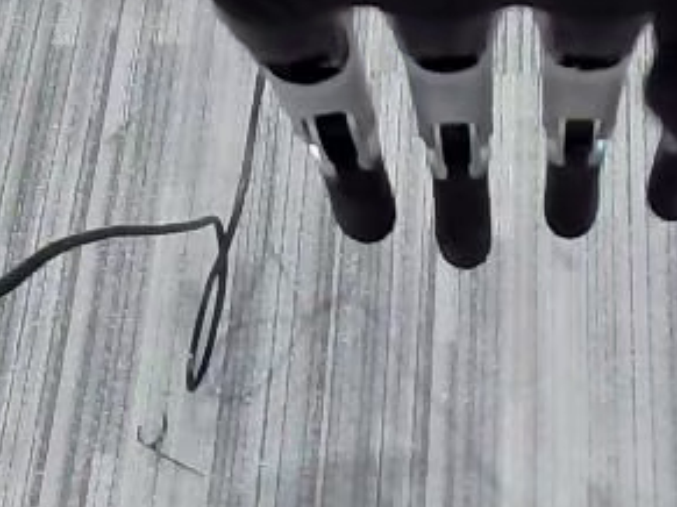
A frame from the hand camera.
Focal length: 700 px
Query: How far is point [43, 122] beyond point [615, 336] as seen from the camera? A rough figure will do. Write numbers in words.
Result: Two hundred ten millimetres.
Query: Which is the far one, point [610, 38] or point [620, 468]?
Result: Point [620, 468].
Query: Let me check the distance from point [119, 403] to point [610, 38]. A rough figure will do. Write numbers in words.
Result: Six hundred twenty millimetres.
